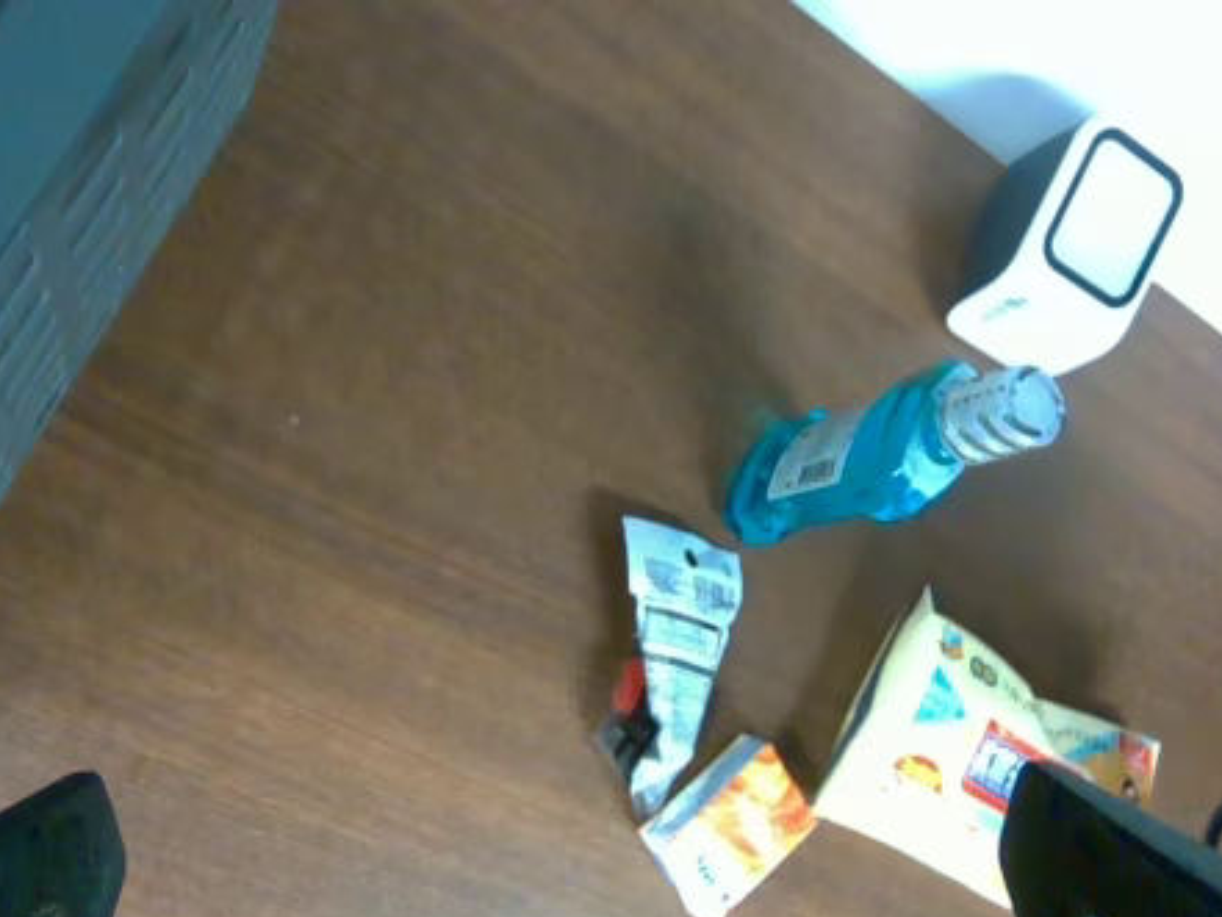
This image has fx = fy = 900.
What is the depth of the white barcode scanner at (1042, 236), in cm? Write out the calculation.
Real size ~ 10.1 cm
Opposite edges: (987, 208), (1145, 288)
Size in pixels = sqrt((1145 - 987)**2 + (288 - 208)**2) = 177 px
Distance = focal length * real size / size in pixels = 900 * 10.1 / 177 = 51.4 cm
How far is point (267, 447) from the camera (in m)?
0.390
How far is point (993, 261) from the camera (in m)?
0.520
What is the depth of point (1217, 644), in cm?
60.1
